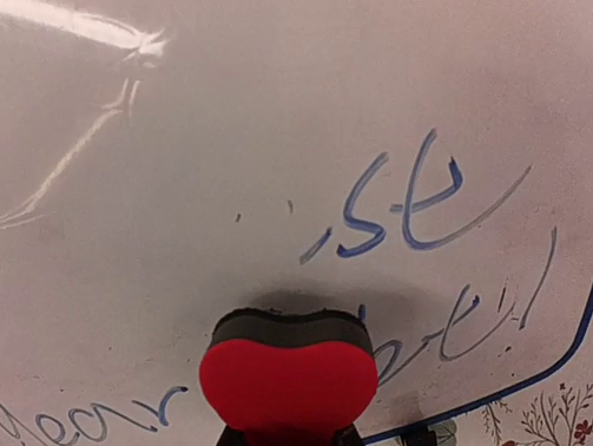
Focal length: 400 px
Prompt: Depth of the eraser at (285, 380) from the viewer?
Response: 7.9 cm

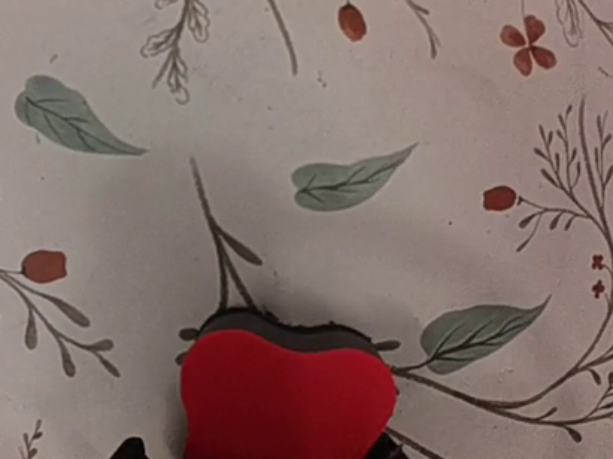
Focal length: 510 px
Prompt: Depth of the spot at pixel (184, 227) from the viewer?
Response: 10.2 cm

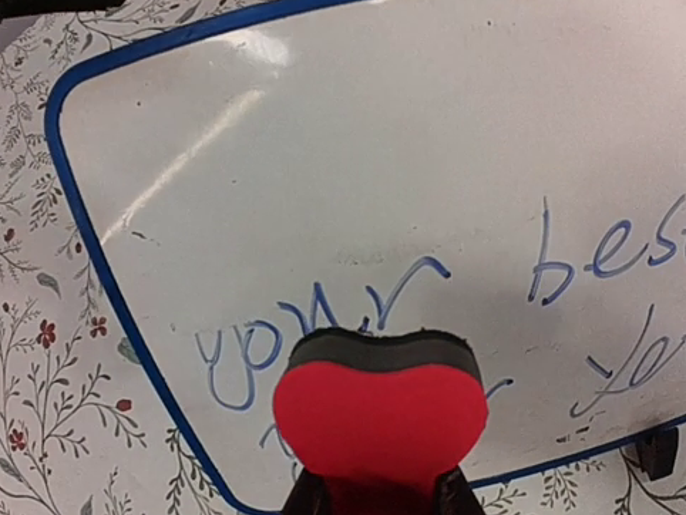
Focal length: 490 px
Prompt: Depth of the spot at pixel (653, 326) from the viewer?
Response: 16.6 cm

